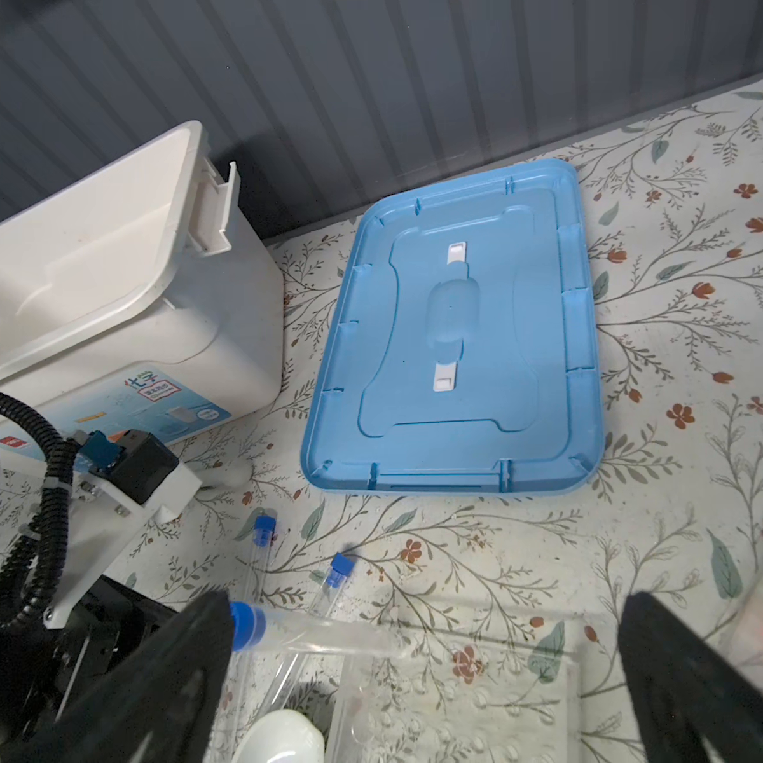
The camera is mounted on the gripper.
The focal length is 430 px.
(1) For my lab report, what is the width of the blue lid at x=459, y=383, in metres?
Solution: 0.252 m.
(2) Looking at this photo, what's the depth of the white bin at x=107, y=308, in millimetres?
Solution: 284 mm.
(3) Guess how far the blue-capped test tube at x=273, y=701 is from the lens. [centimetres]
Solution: 28.8 cm.
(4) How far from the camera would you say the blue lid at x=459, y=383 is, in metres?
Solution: 0.363 m.
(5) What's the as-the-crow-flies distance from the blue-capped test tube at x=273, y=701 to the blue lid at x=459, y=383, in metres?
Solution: 0.249 m.
